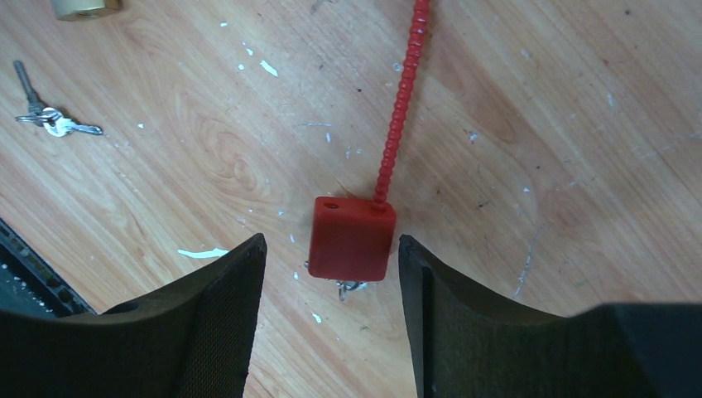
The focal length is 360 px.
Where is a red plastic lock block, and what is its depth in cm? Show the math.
Location: (352, 227)
Edges: (347, 280), (356, 198)
Size in pixels = √((356 - 347)² + (280 - 198)²) = 82 px
Physical size ≈ 3.4 cm
Distance from the camera = focal length · physical size / size in pixels = 360 · 3.4 / 82 = 14.9 cm
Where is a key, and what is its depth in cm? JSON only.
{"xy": [37, 105], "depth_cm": 19.0}
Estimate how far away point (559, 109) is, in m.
0.13
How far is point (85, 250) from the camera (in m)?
0.22
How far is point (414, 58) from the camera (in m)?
0.13
